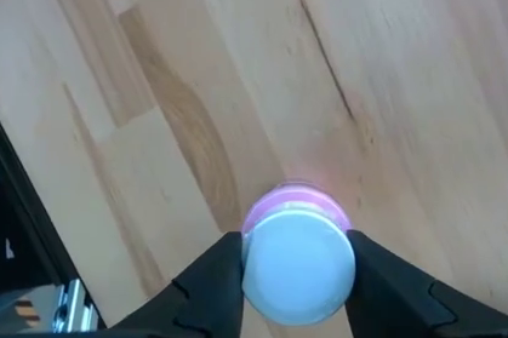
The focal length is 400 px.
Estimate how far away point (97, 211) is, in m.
0.219
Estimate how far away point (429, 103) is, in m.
0.163
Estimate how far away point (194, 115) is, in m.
0.192
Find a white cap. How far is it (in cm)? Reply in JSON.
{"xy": [297, 252], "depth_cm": 9.0}
